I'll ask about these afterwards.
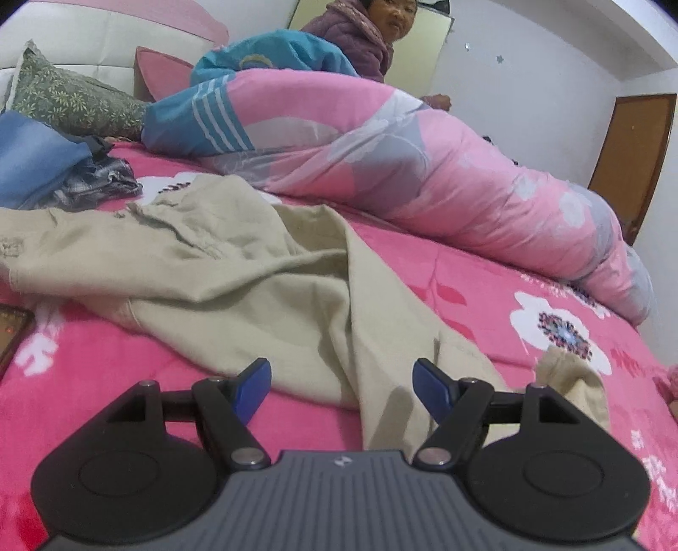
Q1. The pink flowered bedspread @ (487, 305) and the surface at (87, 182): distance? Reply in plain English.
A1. About 583 millimeters apart.

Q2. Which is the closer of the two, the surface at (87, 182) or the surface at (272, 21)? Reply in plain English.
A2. Closer: the surface at (87, 182)

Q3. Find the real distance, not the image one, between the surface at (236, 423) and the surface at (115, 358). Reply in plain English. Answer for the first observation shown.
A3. It comes to 136 millimeters.

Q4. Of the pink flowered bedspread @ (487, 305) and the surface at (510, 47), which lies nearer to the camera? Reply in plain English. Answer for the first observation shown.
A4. That's the pink flowered bedspread @ (487, 305).

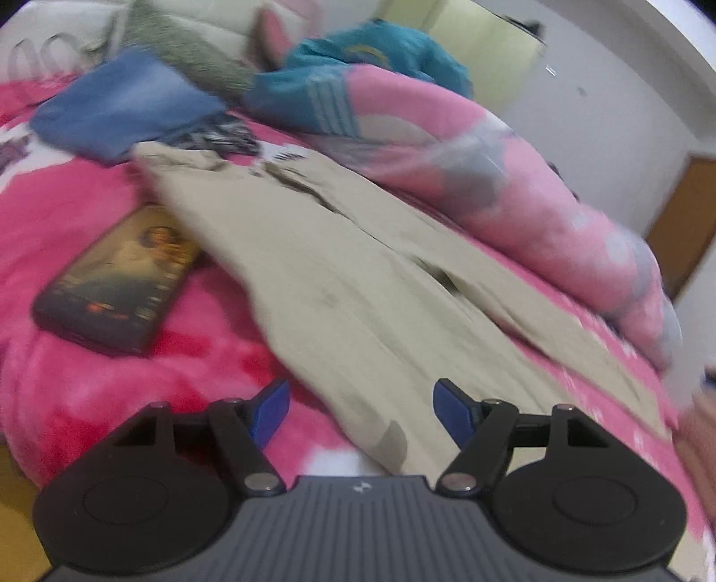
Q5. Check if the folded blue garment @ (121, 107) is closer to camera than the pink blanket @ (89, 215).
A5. no

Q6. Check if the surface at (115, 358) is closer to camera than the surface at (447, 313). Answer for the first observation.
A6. yes

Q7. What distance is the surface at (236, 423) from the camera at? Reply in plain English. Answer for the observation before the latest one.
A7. About 73 millimeters.

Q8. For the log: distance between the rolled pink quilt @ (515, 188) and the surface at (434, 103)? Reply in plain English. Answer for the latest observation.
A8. Approximately 240 millimeters.

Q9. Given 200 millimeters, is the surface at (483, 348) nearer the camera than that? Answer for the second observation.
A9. no

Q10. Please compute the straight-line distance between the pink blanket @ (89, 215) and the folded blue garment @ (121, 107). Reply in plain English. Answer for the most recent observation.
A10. It's about 225 millimeters.

